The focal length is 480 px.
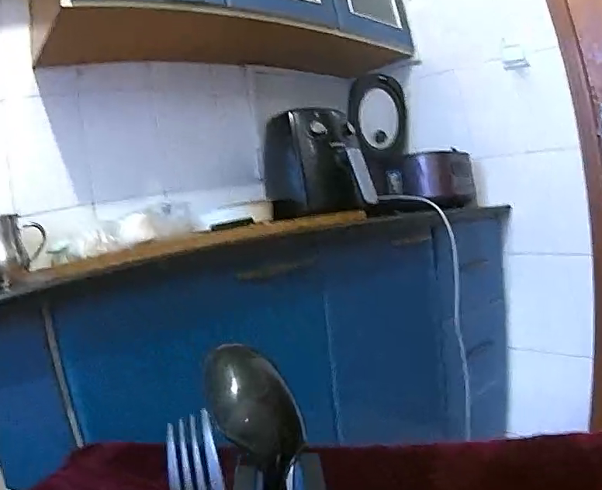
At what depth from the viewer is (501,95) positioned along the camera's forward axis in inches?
51.21

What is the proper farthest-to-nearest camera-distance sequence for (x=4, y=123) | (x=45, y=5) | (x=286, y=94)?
1. (x=286, y=94)
2. (x=4, y=123)
3. (x=45, y=5)

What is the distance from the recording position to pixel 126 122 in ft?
3.761

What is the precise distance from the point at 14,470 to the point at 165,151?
90.6cm

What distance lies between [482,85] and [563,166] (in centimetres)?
34.9

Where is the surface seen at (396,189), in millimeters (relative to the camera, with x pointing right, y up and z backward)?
(265, 161, -1310)

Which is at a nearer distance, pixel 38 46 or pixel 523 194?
pixel 38 46

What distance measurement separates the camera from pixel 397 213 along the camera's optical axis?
114.0cm

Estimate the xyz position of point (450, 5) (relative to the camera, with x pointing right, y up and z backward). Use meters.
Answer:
(0.481, 0.801, -1.359)

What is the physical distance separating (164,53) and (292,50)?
1.226ft

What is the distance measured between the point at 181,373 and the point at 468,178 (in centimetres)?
101.2

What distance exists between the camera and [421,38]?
4.792 feet

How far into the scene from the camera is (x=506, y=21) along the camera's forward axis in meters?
1.236

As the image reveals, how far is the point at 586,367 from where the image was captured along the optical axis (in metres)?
1.184

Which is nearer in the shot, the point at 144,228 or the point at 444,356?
the point at 144,228

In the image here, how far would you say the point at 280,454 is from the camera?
0.363ft

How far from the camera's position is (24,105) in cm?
97.4

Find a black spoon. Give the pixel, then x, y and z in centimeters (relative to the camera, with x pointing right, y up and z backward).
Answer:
(253, 402), at (-1.2, -3.9, -11.5)
